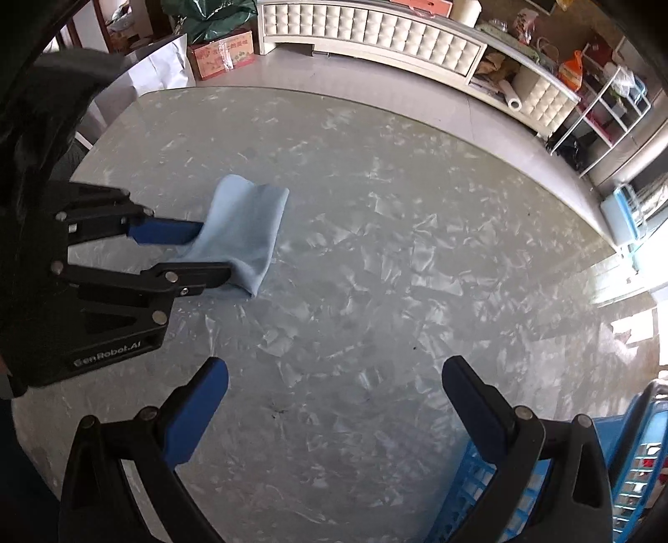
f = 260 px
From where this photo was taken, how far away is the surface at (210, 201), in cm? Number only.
16.2

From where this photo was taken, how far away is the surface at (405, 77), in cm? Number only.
89.3

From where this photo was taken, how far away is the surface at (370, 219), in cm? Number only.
16.8

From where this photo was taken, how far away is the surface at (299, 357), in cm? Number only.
13.8

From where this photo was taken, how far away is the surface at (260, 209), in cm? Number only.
15.3

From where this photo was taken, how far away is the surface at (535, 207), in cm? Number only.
19.3

